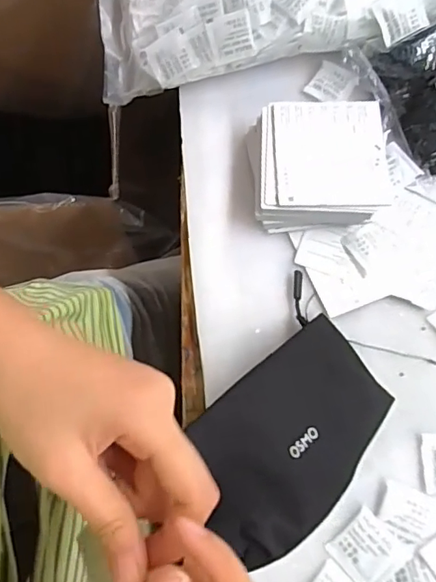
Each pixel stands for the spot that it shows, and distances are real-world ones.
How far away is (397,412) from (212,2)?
0.379 meters

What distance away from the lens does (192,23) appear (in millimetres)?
441

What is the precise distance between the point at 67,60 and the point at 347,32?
0.636 meters

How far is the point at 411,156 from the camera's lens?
459 millimetres

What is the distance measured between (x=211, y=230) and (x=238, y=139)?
0.317 feet

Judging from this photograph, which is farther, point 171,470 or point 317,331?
point 317,331

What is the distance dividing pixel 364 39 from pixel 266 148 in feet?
0.481

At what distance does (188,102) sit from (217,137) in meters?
0.050

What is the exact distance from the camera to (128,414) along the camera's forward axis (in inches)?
8.27

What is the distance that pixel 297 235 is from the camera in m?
0.440

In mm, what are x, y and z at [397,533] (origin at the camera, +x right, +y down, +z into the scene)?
(122, 164, 382)

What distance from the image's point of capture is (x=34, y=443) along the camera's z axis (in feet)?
0.698

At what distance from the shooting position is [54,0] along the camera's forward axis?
78.7 cm

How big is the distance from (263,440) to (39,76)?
0.888 metres

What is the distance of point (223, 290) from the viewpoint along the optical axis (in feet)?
1.394

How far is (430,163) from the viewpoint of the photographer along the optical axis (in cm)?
45.5

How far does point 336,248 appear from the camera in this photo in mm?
438

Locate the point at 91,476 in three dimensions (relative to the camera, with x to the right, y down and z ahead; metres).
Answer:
(-0.054, 0.075, 0.215)

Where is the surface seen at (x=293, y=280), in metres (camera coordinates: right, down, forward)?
(0.061, -0.013, 0.430)
